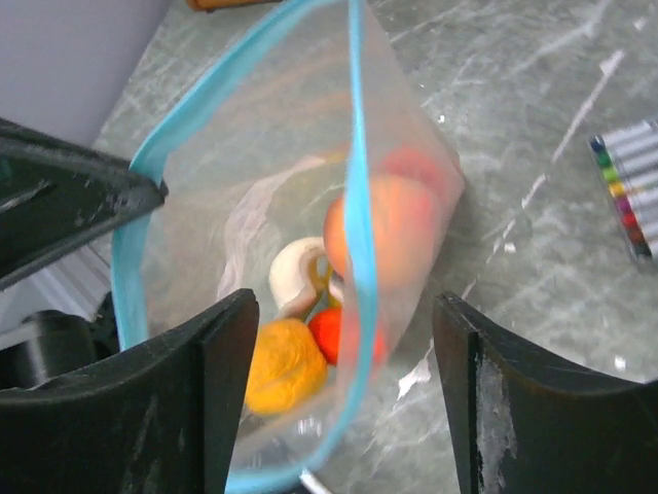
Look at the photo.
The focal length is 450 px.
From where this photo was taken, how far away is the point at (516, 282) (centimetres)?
33.9 cm
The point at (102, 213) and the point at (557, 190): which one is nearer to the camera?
The point at (102, 213)
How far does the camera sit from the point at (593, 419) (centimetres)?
4.4 cm
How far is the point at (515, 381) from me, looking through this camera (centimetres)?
6.9 cm
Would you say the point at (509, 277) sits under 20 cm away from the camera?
No
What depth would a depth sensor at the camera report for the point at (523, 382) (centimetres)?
6.7 cm
